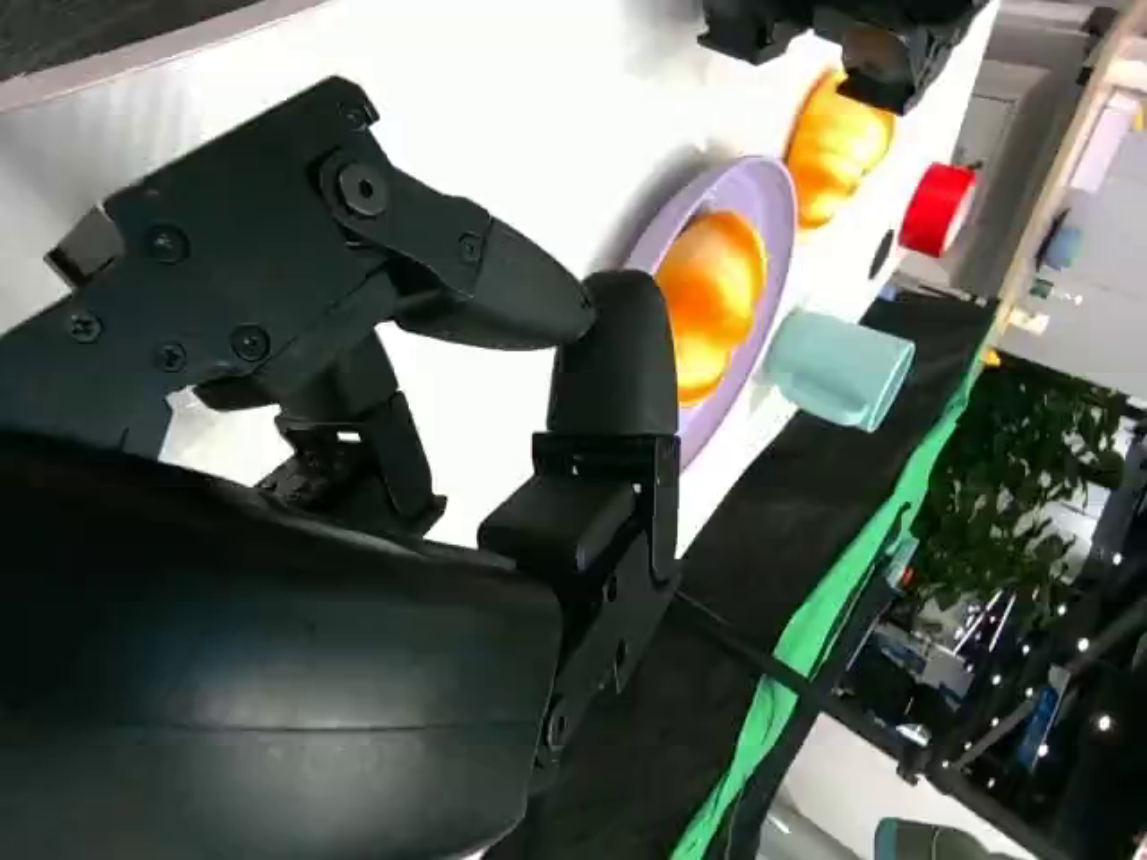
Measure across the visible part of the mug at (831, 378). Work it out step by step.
True size: about 7.9 cm
Opposite edges: (819, 416), (850, 322)
Size in pixels = sqrt((850 - 819)^2 + (416 - 322)^2) = 99 px
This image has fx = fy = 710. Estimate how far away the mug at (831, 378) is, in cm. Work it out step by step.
Distance = focal length * true size / size in pixels = 710 * 7.9 / 99 = 56.7 cm
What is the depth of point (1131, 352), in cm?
225.4
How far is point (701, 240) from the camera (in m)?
0.329
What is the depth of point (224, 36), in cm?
15.0
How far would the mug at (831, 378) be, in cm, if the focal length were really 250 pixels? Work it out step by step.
Distance = focal length * true size / size in pixels = 250 * 7.9 / 99 = 19.9 cm
